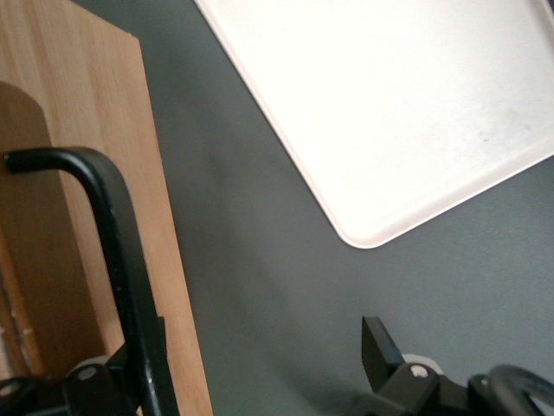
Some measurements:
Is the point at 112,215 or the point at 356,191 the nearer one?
the point at 112,215
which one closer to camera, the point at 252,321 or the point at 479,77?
the point at 479,77
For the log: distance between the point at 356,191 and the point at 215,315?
0.235 m
